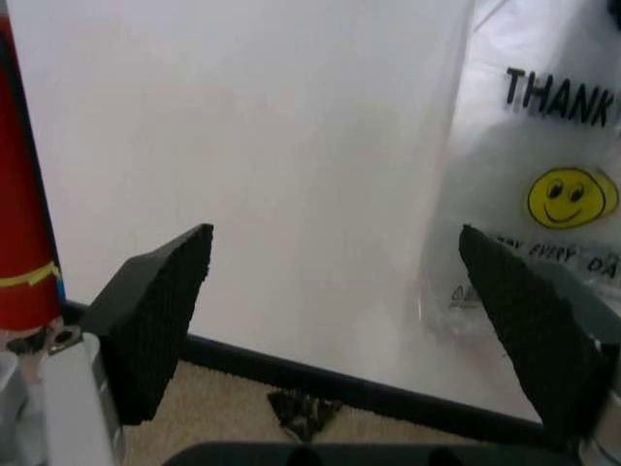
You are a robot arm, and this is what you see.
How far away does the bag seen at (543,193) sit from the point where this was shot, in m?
0.377 m.
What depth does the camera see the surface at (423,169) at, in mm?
438 mm.
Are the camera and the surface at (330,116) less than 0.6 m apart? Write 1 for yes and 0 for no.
1
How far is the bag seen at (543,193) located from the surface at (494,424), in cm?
34.2 cm.
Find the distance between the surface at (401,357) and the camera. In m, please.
0.543 m.
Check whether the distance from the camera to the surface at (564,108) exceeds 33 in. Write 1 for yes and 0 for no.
0
